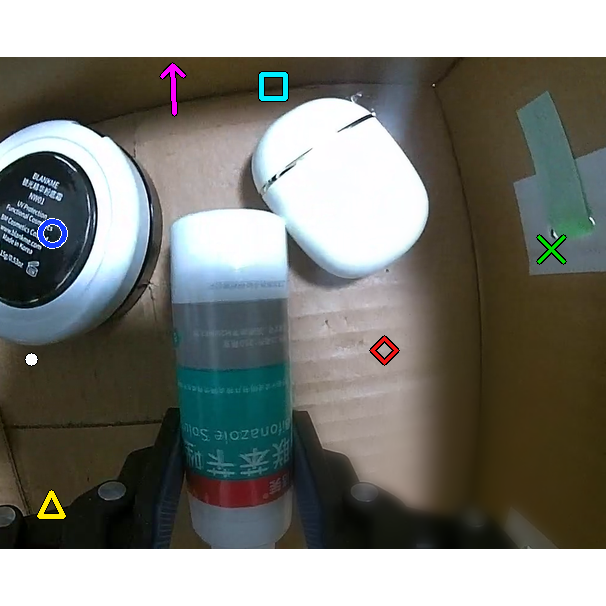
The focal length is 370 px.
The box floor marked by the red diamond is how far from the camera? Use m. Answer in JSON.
{"result_m": 0.129}
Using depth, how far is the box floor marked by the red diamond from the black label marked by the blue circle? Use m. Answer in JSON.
{"result_m": 0.113}
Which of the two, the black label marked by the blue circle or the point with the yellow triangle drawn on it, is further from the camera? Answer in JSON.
{"result": "point with the yellow triangle drawn on it"}
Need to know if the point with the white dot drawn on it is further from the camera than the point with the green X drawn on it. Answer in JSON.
{"result": true}
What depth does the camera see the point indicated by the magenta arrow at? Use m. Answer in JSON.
{"result_m": 0.092}
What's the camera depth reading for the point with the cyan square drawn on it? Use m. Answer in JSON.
{"result_m": 0.116}
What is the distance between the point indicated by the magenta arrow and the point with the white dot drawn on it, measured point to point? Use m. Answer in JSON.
{"result_m": 0.118}
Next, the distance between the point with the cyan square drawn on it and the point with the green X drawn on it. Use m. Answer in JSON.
{"result_m": 0.105}
